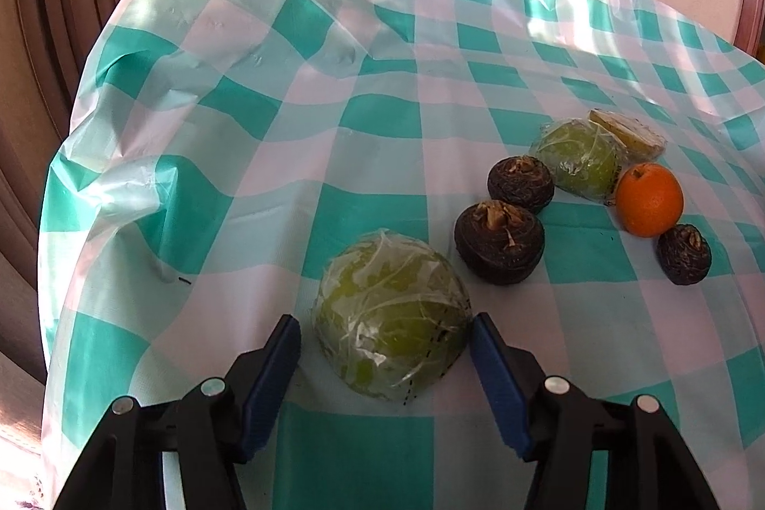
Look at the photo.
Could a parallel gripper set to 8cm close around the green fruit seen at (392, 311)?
yep
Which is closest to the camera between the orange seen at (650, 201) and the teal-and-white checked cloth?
the orange
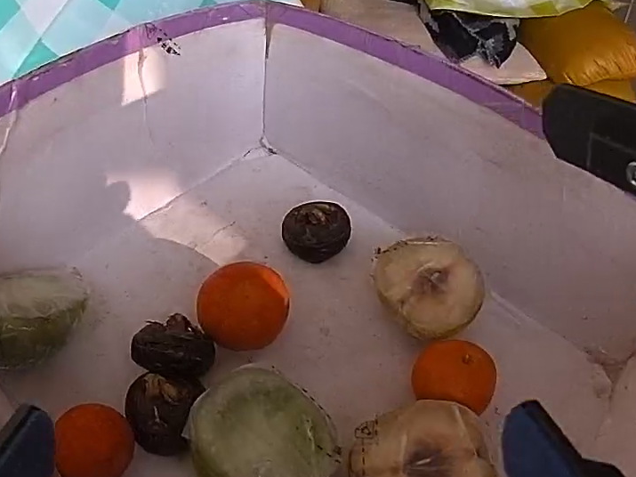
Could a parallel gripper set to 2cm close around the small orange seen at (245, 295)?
nope
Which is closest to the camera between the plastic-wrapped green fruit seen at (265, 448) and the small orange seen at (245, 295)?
the plastic-wrapped green fruit
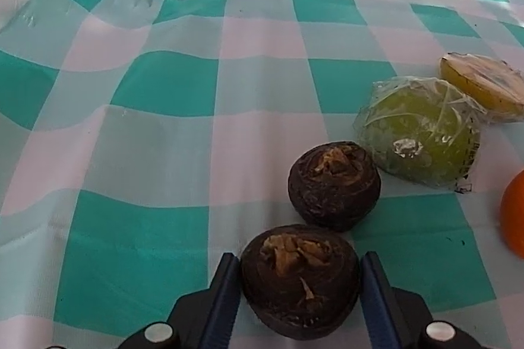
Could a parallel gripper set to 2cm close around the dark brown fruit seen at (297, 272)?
nope
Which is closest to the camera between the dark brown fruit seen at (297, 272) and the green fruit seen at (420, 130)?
the dark brown fruit
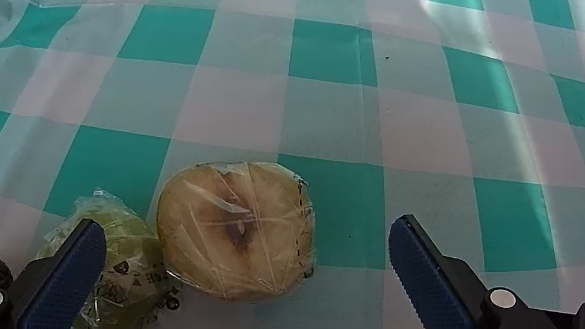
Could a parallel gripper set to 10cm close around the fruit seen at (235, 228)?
yep
